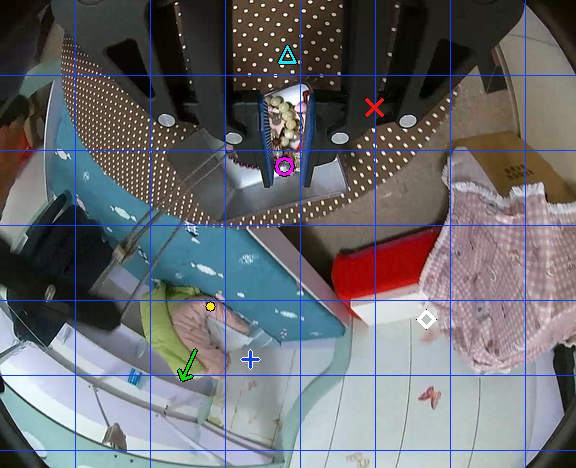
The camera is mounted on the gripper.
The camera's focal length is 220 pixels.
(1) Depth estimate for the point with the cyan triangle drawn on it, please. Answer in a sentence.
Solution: In this image, the depth of the point with the cyan triangle drawn on it is roughly 148 mm.
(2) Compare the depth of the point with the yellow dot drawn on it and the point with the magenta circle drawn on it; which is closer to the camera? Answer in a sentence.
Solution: In the comparison between the point with the yellow dot drawn on it and the point with the magenta circle drawn on it, the closer to the camera is the point with the magenta circle drawn on it.
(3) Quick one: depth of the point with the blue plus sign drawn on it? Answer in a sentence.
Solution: The depth of the point with the blue plus sign drawn on it is 1542 mm.
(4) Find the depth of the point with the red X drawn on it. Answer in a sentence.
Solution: Relative to the camera, the point with the red X drawn on it sits at a depth of 61 mm.
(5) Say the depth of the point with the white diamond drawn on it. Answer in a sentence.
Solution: From the viewpoint of this photo, the point with the white diamond drawn on it is 1016 mm away.
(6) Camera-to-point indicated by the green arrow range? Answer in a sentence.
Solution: Seen from the camera, the point indicated by the green arrow lies at a depth of 1035 mm.
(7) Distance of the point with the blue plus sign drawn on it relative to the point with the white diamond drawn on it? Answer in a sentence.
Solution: The distance from the point with the white diamond drawn on it to the point with the blue plus sign drawn on it is 1306 mm.
